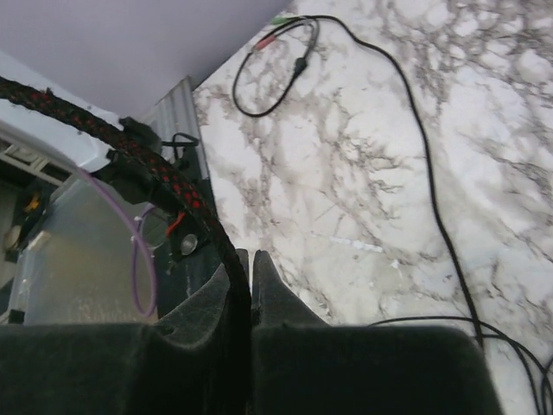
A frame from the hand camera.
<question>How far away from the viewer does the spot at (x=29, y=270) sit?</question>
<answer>31.3 inches.</answer>
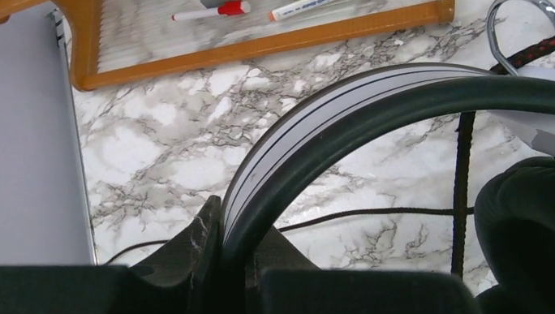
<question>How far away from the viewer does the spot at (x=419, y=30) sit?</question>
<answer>14.4 inches.</answer>
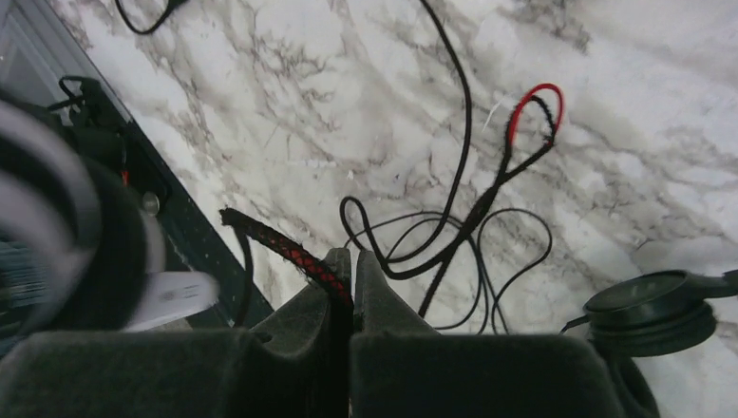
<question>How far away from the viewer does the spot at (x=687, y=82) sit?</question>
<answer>10.3 inches.</answer>
